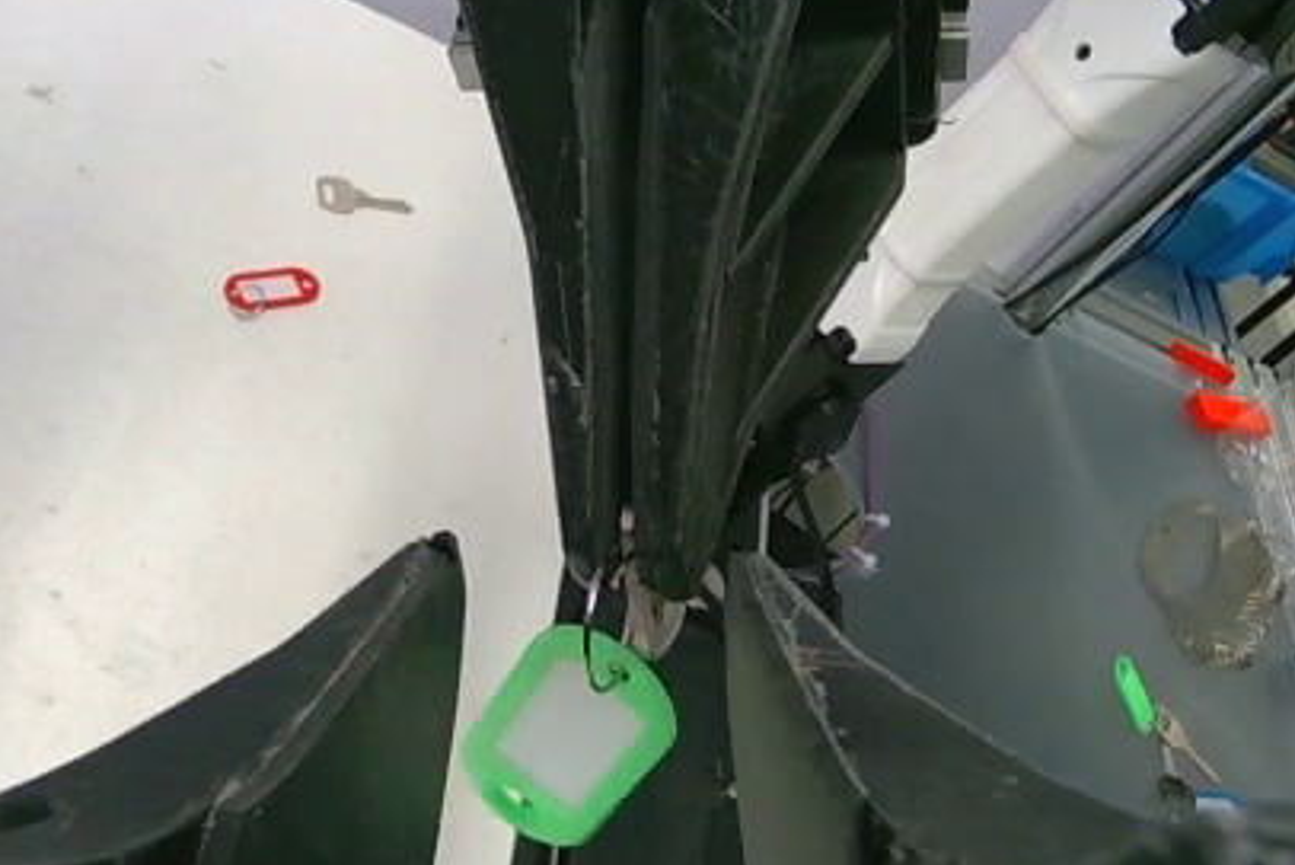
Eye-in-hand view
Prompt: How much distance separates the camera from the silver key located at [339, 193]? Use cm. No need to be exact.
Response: 68 cm

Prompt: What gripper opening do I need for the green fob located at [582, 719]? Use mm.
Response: 21 mm

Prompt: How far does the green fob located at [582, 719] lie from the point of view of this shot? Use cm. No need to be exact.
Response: 16 cm

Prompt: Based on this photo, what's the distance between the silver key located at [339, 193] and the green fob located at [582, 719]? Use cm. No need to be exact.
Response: 57 cm

